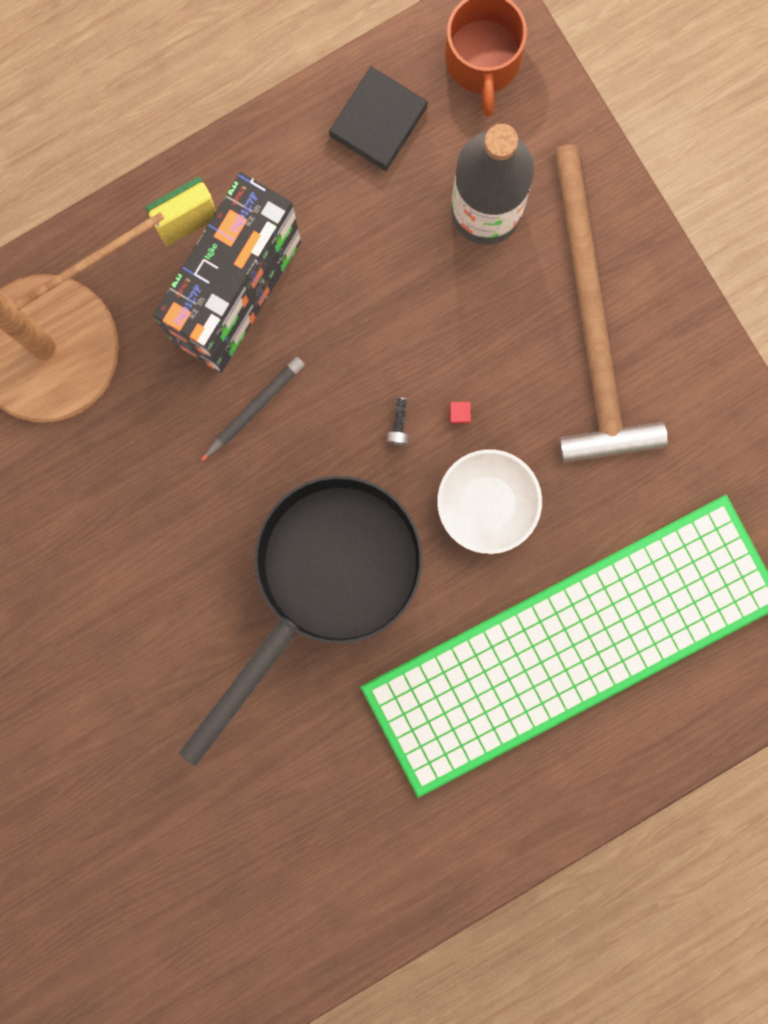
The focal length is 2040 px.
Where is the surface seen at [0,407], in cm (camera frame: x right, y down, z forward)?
(-40.5, -11.0, 215.8)

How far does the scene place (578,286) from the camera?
2157 mm

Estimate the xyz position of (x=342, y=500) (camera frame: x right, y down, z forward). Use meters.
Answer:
(-0.044, -0.012, 2.158)

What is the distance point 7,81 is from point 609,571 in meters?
1.47

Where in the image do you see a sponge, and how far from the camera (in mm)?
(183, 211), 1947 mm

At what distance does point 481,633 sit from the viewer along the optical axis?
7.016ft

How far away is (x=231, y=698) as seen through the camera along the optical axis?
80.21 inches

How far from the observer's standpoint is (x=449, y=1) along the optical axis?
219.7 centimetres

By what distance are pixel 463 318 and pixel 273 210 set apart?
0.938 feet

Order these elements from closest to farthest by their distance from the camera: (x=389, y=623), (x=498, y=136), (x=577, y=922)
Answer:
(x=498, y=136) < (x=389, y=623) < (x=577, y=922)

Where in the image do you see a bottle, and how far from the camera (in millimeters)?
[491, 185], 1963 millimeters

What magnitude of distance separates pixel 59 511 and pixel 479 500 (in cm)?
44.4

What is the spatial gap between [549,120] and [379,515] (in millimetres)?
461

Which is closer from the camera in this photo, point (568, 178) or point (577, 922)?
point (568, 178)

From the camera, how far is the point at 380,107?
7.096ft

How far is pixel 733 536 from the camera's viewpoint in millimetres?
2141

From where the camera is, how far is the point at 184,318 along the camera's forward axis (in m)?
1.97

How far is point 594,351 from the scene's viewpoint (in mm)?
2147

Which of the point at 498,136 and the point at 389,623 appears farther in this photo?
the point at 389,623
